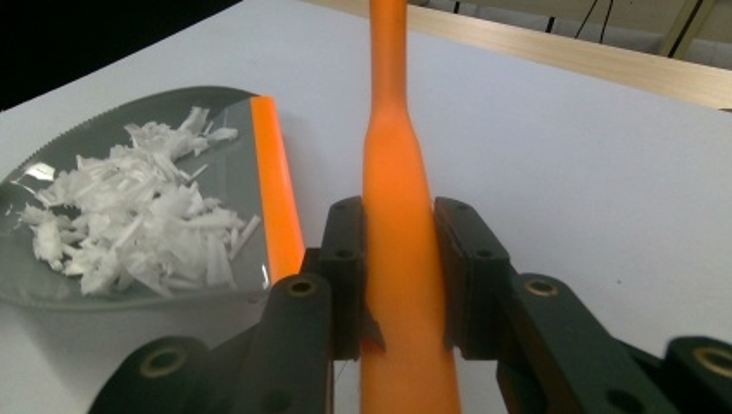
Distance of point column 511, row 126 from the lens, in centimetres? The depth is 27.6 centimetres.
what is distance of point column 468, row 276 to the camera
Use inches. Point column 468, row 276 sits about 3.0 inches away.
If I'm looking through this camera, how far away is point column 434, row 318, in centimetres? About 8.5 centimetres from the camera.
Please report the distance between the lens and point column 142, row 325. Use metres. 0.201 metres or so.
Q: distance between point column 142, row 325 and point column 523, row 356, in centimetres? It's about 20.4 centimetres.
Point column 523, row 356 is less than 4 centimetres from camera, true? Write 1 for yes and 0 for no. 0
